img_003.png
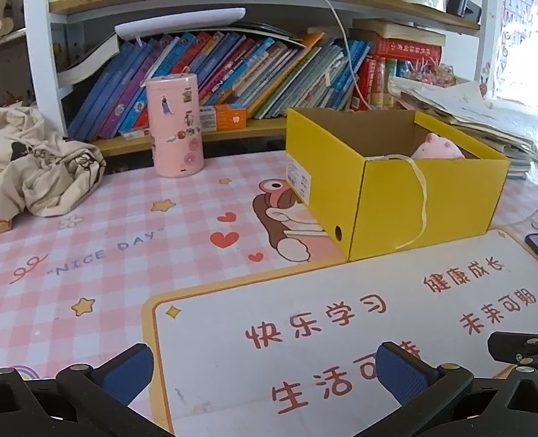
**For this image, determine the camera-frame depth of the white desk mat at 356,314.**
About 0.304 m from the camera.

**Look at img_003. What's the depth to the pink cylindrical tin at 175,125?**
About 0.508 m.

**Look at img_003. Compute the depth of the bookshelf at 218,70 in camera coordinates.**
Its depth is about 0.635 m.

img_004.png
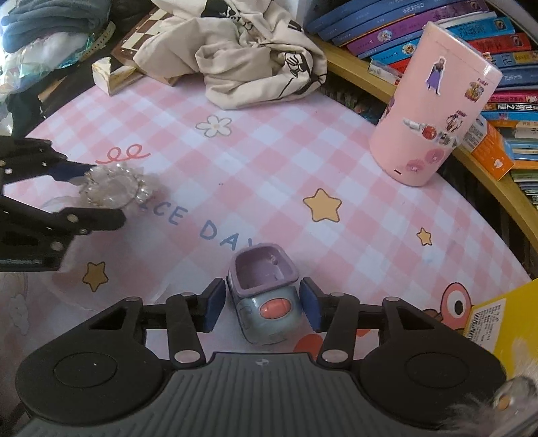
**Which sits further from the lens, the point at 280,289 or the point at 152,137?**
It would be the point at 152,137.

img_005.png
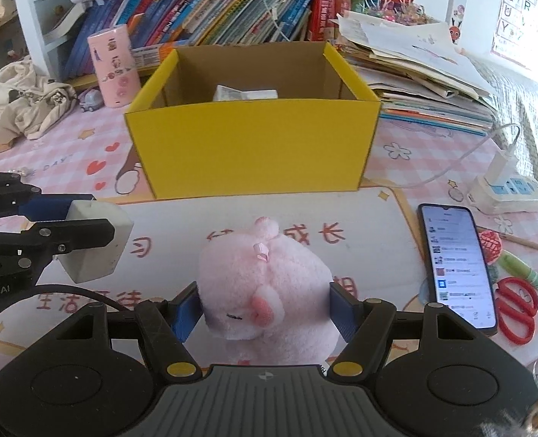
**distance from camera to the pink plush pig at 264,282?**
It's about 0.109 m away.

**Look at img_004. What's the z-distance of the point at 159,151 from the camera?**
About 0.234 m.

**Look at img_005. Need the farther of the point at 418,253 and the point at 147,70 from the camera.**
The point at 147,70 is farther.

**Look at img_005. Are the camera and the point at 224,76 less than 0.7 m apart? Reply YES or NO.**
YES

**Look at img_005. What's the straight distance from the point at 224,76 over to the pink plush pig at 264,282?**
The distance is about 0.391 m.

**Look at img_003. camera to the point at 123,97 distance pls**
Looks like 0.600 m.

